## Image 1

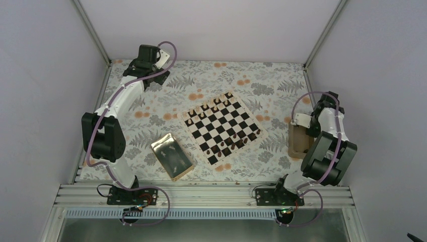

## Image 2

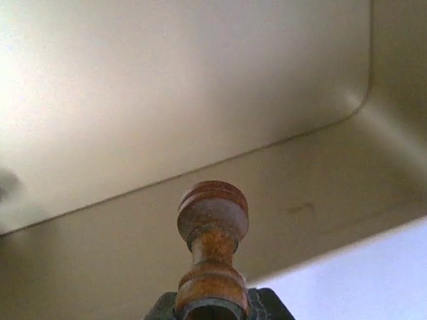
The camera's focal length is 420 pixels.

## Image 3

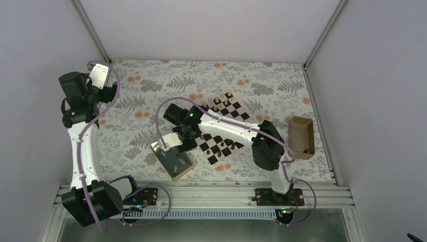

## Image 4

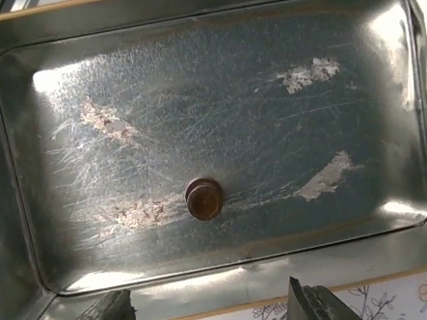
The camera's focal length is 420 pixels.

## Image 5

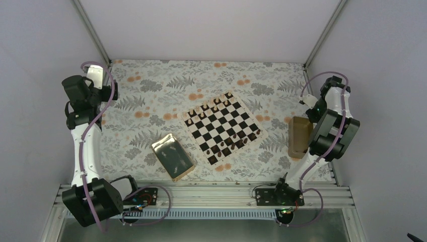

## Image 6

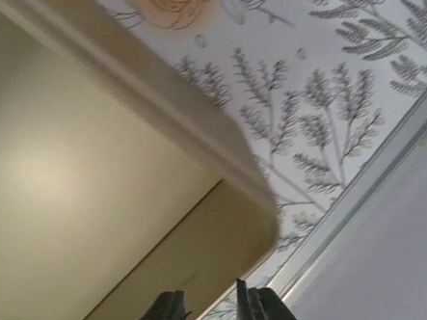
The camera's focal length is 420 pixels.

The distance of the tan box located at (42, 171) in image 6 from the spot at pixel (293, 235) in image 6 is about 11.1 cm.
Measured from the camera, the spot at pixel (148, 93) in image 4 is 18.7 cm away.
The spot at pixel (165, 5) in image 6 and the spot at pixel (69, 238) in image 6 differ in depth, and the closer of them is the spot at pixel (165, 5) in image 6.
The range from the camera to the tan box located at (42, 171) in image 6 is 16.0 cm.
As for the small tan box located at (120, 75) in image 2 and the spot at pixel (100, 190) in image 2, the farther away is the spot at pixel (100, 190) in image 2.
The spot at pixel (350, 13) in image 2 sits 14.1 cm from the camera.
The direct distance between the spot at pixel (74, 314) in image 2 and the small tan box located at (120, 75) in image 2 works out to 7.6 cm.
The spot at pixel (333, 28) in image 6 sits 15.1 cm from the camera.
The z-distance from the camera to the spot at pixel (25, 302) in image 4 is 17.3 cm.
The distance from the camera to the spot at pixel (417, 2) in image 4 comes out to 18.4 cm.
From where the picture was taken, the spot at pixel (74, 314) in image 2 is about 12.5 cm away.
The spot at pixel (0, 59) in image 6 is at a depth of 14.0 cm.
